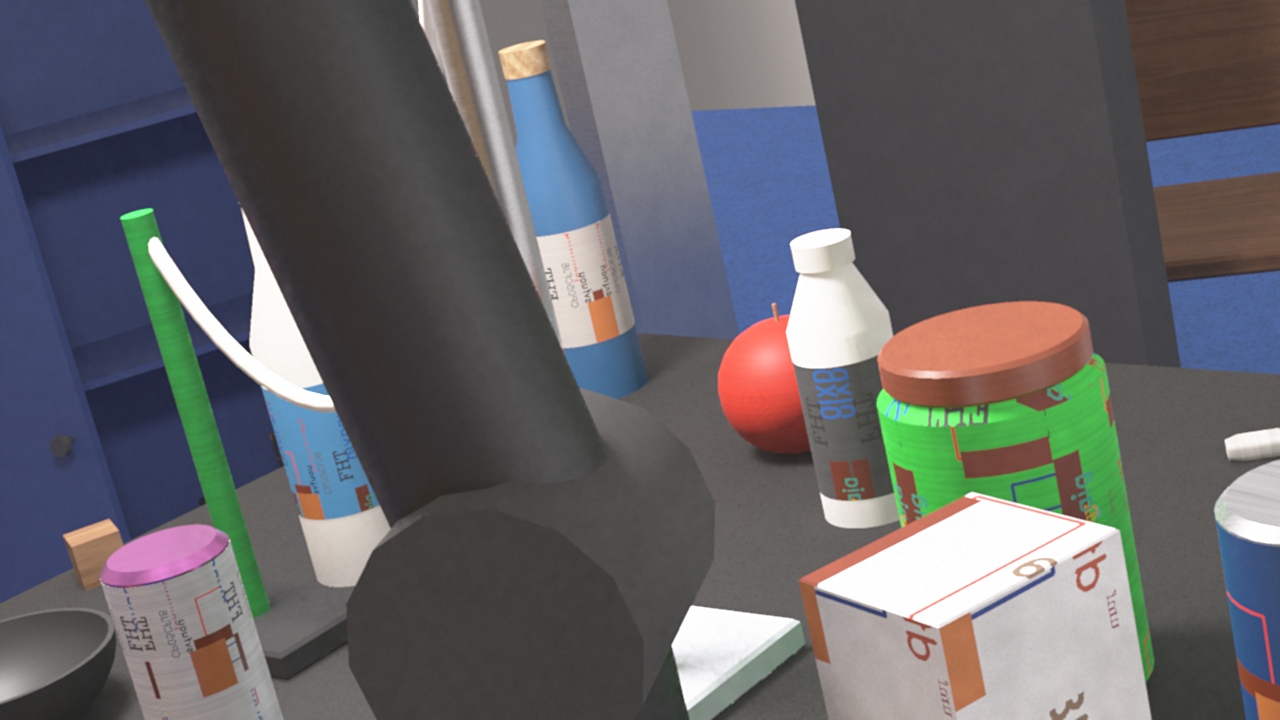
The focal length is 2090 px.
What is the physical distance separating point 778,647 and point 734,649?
0.020m

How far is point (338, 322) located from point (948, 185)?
6.783 ft

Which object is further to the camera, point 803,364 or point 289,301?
point 803,364

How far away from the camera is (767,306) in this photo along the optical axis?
477.4 cm

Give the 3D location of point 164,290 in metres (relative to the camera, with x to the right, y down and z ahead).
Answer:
(-0.235, -0.034, 1.030)

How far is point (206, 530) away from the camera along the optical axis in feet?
2.791

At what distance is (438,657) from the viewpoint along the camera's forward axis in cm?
63.0

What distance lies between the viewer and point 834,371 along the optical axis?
1.028 m

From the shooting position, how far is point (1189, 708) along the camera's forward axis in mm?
808

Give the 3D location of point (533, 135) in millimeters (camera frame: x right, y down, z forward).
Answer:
(-67, -141, 1313)

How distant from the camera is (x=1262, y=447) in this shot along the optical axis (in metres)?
1.020

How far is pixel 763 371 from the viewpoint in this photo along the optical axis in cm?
114.0

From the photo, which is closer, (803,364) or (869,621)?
(869,621)

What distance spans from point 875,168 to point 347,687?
70.55 inches

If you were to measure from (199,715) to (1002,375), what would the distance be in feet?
1.131

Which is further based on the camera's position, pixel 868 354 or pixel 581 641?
pixel 868 354

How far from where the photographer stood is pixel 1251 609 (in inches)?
27.67
